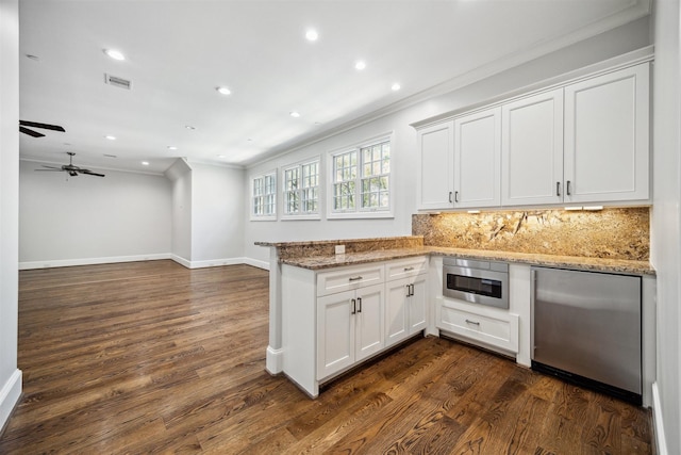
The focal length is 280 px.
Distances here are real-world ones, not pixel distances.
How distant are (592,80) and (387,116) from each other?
2.39 meters

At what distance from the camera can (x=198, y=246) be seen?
294 inches

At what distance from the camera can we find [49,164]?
756 cm

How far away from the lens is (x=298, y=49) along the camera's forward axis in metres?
2.77

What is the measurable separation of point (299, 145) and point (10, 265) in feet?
15.4

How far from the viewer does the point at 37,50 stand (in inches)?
108

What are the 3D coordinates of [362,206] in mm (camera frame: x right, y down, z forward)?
(359, -351, 4672)

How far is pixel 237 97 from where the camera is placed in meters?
3.84

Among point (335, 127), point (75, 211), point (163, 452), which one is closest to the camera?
point (163, 452)

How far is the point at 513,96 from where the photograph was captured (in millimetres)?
2648

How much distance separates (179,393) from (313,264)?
1350 mm

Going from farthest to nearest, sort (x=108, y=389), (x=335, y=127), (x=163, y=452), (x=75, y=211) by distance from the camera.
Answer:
(x=75, y=211), (x=335, y=127), (x=108, y=389), (x=163, y=452)

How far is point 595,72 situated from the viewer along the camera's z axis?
2.21 m

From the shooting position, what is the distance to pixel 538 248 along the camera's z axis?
2818 millimetres

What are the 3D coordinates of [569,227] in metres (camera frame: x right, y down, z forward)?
(2.15, 0.00, 2.65)

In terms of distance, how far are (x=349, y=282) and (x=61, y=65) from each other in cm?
380

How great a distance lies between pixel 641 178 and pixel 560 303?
1058 mm

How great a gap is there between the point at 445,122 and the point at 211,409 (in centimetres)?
335

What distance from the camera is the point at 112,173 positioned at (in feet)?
27.6

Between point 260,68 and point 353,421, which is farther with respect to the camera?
point 260,68

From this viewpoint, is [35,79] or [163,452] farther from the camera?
[35,79]

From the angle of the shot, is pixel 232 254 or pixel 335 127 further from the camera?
pixel 232 254

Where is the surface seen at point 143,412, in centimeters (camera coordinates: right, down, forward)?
(-128, 120, 184)
